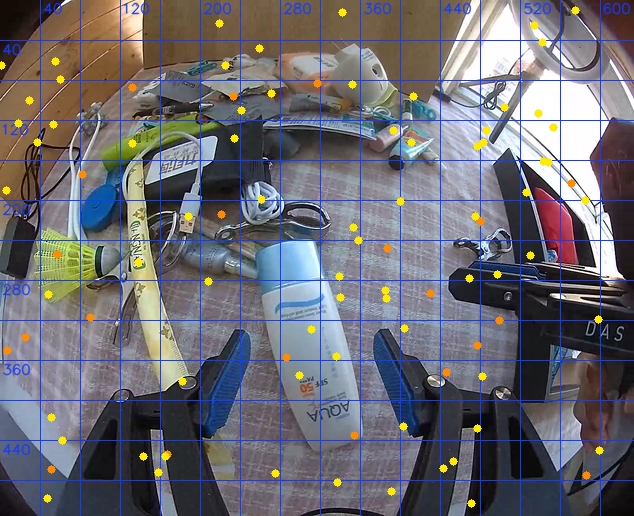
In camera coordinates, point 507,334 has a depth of 18.7 centimeters.
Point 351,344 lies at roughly 16.4 centimeters from the camera.
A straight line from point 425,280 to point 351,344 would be 8.5 centimeters long.
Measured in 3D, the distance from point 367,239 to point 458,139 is 26.5 centimeters.
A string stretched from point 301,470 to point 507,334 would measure 23.0 centimeters.
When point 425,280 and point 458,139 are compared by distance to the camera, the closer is point 425,280.
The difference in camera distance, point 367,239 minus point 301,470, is 6.8 centimeters.
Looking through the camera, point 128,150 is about 15.8 centimeters away.
